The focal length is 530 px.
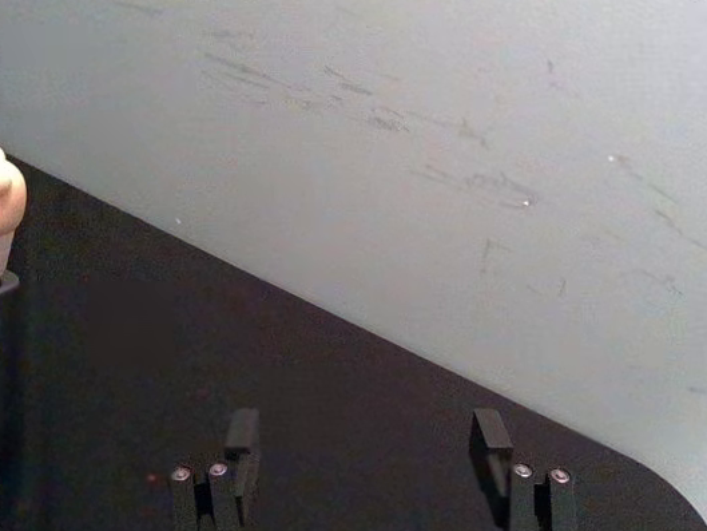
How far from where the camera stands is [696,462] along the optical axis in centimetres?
42.6

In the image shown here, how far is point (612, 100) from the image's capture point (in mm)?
349

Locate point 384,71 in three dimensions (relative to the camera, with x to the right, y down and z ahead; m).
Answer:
(0.022, -0.141, 0.380)

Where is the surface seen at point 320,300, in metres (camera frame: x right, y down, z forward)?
(-0.029, 0.031, 0.464)

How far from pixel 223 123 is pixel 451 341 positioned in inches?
10.28

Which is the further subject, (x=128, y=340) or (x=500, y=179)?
(x=500, y=179)

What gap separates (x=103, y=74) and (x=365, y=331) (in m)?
0.312

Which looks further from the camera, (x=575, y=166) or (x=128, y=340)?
(x=575, y=166)

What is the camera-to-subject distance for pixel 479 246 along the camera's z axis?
40.9 centimetres

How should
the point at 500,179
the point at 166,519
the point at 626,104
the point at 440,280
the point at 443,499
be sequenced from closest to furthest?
1. the point at 166,519
2. the point at 443,499
3. the point at 626,104
4. the point at 500,179
5. the point at 440,280

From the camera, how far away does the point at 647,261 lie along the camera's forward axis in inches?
14.98

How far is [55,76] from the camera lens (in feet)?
1.490

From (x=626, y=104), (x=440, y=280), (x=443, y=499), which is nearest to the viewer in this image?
(x=443, y=499)

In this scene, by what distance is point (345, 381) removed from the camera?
38.0 centimetres

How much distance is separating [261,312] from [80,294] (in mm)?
129

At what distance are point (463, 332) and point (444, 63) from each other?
0.211 meters

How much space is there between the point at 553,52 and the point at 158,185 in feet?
1.103

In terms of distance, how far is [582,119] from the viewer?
358 millimetres

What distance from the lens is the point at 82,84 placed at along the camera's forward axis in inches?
17.72

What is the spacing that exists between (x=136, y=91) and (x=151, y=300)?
18.6cm

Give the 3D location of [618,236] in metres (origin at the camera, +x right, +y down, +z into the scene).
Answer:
(0.190, -0.021, 0.379)

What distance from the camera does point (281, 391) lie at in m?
0.350
